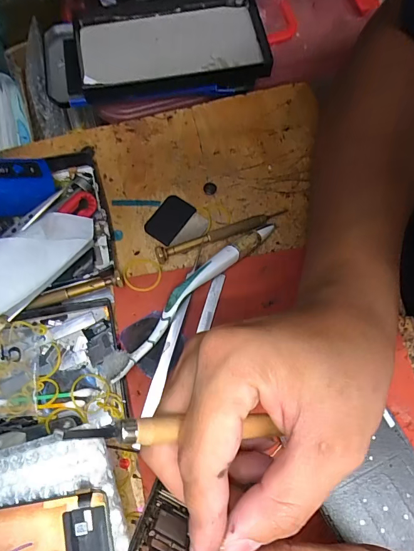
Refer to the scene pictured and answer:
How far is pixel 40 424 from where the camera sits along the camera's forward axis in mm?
230

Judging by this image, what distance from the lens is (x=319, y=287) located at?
0.192m

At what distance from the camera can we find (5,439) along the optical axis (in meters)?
0.222

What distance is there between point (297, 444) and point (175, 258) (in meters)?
0.185

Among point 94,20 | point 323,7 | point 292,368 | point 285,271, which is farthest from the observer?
point 323,7

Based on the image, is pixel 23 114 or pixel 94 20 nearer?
pixel 94 20

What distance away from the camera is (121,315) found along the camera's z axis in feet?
0.881

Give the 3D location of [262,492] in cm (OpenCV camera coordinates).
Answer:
(2.2, 8.6, 13.4)

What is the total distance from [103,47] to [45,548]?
419 millimetres

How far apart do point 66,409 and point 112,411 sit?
0.032m

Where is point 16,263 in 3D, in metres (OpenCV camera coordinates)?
(-0.132, -0.007, 0.251)

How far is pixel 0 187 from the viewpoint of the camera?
256mm

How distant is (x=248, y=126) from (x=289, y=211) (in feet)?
0.284

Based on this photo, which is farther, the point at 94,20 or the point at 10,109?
the point at 10,109

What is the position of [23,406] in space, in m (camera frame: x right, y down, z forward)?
(-0.129, 0.092, 0.238)

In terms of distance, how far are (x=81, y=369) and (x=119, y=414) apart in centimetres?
4.3

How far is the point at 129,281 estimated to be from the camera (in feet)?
0.912

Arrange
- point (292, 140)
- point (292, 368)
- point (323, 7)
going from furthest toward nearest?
point (323, 7) > point (292, 140) > point (292, 368)

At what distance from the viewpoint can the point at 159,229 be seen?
30.1 cm

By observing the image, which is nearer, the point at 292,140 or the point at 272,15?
the point at 292,140

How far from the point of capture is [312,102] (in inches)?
13.71

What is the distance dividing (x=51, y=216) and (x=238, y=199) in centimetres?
14.7

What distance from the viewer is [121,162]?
0.323 metres
